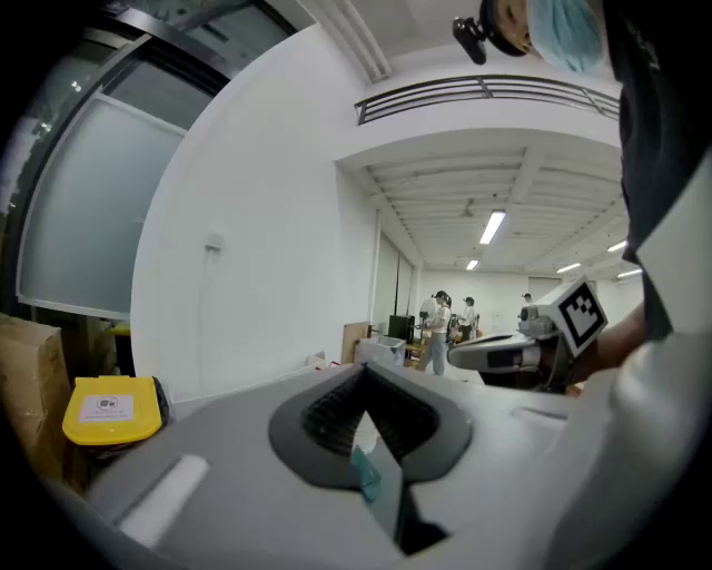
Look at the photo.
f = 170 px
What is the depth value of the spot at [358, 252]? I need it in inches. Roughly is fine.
I'd say 80 inches.
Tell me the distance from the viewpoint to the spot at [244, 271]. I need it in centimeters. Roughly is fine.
It's about 87 centimeters away.
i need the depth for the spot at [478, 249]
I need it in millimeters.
Its depth is about 3838 millimeters.
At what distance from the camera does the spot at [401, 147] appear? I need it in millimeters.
It's 1248 millimeters away.
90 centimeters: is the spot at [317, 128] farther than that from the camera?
yep
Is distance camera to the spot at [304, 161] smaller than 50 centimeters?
nope
